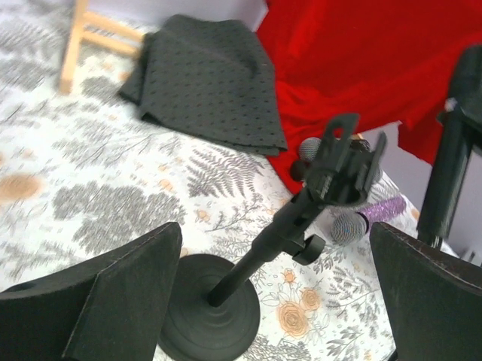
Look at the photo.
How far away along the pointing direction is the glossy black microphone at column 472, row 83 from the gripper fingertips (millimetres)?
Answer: 198 mm
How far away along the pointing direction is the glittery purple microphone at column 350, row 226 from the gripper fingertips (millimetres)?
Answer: 180 mm
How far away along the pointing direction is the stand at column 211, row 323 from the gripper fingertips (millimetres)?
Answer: 11 mm
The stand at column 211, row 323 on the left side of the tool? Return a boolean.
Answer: true
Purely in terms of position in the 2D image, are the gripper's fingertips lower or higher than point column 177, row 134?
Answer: lower
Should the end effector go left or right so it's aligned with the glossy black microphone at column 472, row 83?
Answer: right
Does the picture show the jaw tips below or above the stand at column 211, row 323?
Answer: above
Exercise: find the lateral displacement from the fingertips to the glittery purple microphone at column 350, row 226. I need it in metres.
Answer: right 0.103 m
